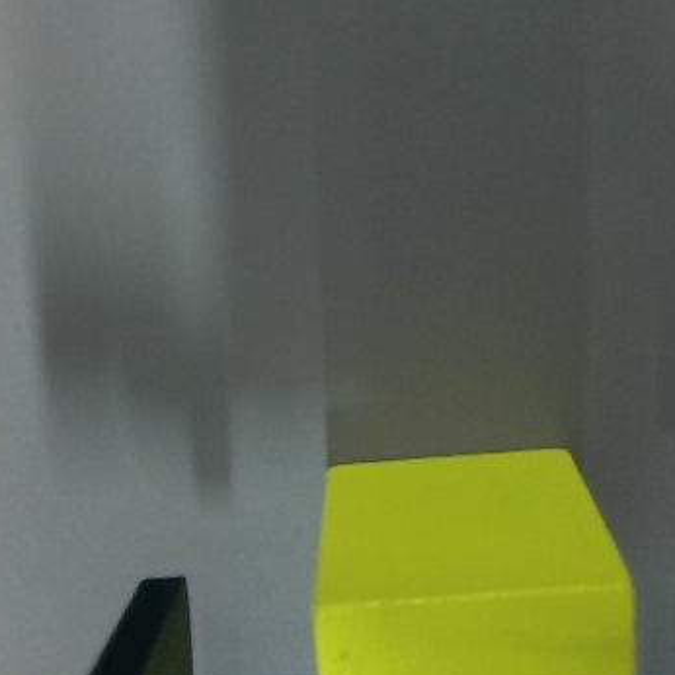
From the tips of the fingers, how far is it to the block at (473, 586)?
1.8 cm
